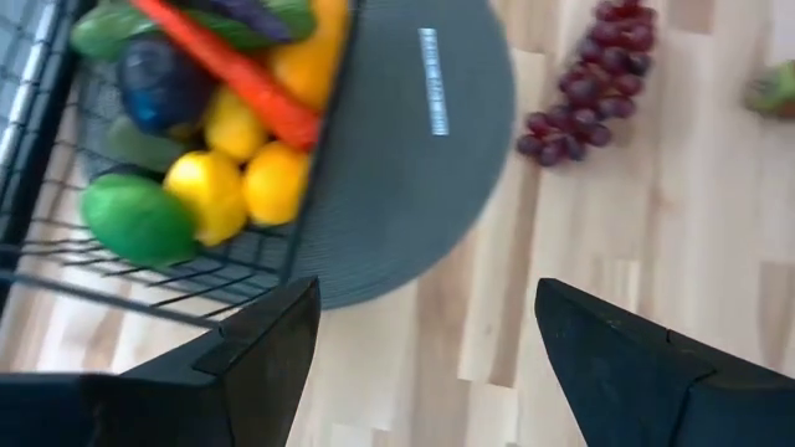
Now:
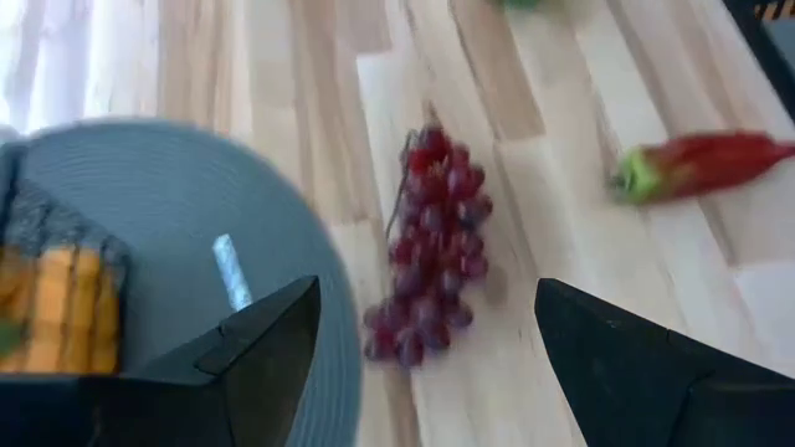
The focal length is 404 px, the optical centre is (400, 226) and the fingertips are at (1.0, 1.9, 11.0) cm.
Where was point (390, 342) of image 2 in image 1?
[541, 139]
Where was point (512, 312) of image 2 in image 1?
[630, 158]
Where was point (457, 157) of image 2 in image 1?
[645, 17]
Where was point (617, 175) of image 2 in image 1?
[760, 80]
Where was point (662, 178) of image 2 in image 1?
out of view
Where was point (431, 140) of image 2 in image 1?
[627, 0]
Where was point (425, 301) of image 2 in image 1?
[588, 112]
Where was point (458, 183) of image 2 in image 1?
[639, 37]
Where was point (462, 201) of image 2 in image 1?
[638, 52]
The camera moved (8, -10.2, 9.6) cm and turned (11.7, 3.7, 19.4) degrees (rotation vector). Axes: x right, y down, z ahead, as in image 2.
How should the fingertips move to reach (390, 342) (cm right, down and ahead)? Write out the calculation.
Same point in image 1: (541, 139)
Lens distortion: small
Without the rotation = (541, 139) rotated by (-11.7, -3.7, -19.4) degrees = (487, 187)
Disparity in y = 187 - 342 = -155 px
Pixels from centre = 187 - 226 = -39 px
Depth = (focal length * move down - pixels from centre * move ahead) / disparity = (404 * (-10.2) - (-39) * 9.6) / (-155) = (-4120.8 - (-374.4)) / (-155) = -3746.4 / (-155) = 24.2 cm
Right of the camera = (x - centre x) * depth / focal length = (390 - 400) * 24.2 / 404 = -0.6 cm
Down from the camera = (y - centre y) * depth / focal length = (342 - 226) * 24.2 / 404 = 6.9 cm
From the fingertips = (right, down, depth) - fingertips = (-0.6, 6.9, 24.2) - (1.0, 1.9, 11.0) = (-1.6, 5.0, 13.2) cm
Would closing now pinch that exact spot? no
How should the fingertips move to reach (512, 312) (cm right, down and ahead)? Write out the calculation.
Same point in image 1: (630, 158)
Lens distortion: small
Without the rotation = (630, 158) rotated by (-11.7, -3.7, -19.4) degrees = (571, 177)
Disparity in y = 177 - 312 = -135 px
Pixels from centre = 177 - 226 = -49 px
Depth = (focal length * move down - pixels from centre * move ahead) / disparity = (404 * (-10.2) - (-49) * 9.6) / (-135) = (-4120.8 - (-470.4)) / (-135) = -3650.4 / (-135) = 27.0 cm
Right of the camera = (x - centre x) * depth / focal length = (512 - 400) * 27.0 / 404 = 7.5 cm
Down from the camera = (y - centre y) * depth / focal length = (312 - 226) * 27.0 / 404 = 5.7 cm
From the fingertips = (right, down, depth) - fingertips = (7.5, 5.7, 27.0) - (1.0, 1.9, 11.0) = (6.5, 3.8, 16.0) cm
Would closing now pinch that exact spot? no
